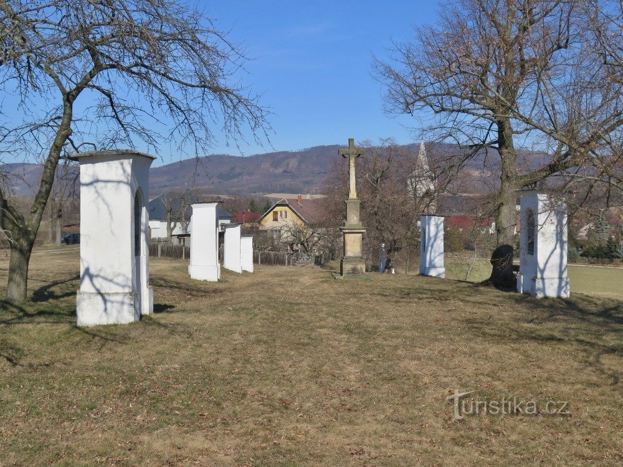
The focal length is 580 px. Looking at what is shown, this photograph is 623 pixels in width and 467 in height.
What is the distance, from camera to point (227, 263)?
24875mm

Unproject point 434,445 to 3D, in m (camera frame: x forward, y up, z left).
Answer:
(5.38, -1.97, -1.15)

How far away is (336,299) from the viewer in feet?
43.4

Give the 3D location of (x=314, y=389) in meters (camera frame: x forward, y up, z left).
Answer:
(6.96, -1.88, -0.04)

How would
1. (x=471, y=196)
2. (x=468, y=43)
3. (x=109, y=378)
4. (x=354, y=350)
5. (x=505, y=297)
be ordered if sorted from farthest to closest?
(x=471, y=196), (x=505, y=297), (x=468, y=43), (x=354, y=350), (x=109, y=378)

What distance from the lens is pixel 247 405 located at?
6.35 meters

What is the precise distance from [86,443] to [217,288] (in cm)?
1256

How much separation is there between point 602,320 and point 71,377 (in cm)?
964

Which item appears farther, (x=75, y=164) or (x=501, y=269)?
(x=501, y=269)

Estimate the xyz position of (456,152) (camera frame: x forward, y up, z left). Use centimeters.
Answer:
(1698, 237, -426)

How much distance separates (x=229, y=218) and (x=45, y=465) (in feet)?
137

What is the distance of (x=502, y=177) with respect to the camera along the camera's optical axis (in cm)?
1595

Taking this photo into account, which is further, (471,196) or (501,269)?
(471,196)

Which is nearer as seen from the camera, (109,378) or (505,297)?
(109,378)

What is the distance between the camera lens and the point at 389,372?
760cm

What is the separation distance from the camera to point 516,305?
503 inches

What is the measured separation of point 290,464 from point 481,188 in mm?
34258

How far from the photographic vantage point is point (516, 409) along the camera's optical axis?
6234 mm

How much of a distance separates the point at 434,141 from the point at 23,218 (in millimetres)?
10748

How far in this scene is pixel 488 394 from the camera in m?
6.69

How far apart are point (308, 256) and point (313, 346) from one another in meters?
32.5

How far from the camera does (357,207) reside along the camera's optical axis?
56.1 ft

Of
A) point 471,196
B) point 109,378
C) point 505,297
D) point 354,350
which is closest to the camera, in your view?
point 109,378
